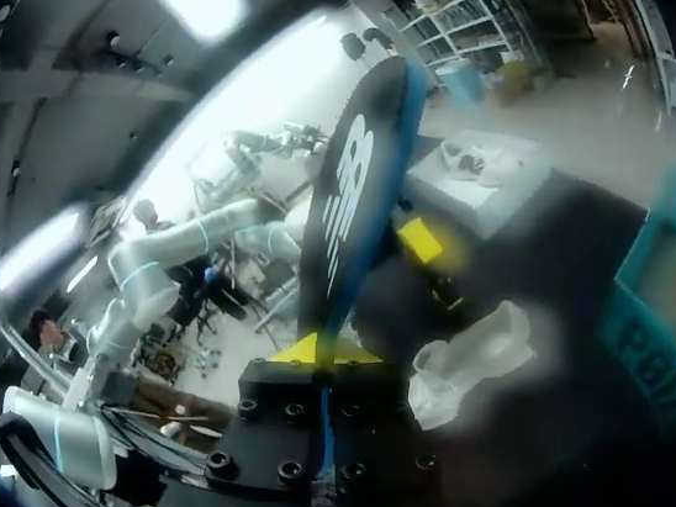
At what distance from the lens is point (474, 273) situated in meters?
0.517

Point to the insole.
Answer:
[363,200]

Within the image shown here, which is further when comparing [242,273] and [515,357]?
[242,273]

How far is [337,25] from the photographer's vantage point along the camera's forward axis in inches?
132.24

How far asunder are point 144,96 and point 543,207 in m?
4.413

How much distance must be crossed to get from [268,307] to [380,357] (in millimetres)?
1792

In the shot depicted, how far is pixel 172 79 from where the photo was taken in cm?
276.6

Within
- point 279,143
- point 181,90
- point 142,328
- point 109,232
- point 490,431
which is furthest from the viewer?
point 109,232

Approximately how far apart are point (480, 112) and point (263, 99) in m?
3.343

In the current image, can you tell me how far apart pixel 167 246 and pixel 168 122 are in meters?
4.382

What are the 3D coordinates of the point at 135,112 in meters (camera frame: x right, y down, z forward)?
(-3.255, -2.219, 2.764)

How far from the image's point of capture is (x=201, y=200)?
1851mm

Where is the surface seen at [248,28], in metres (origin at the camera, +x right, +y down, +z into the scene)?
(-1.507, -3.836, 3.022)

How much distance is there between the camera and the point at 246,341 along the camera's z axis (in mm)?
2577

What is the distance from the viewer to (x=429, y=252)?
21.6 centimetres

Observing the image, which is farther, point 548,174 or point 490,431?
point 548,174

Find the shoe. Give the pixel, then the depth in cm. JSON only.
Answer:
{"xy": [474, 359], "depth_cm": 32.1}

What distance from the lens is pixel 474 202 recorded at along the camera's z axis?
65.8 cm

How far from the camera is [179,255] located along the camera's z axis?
22.86 inches
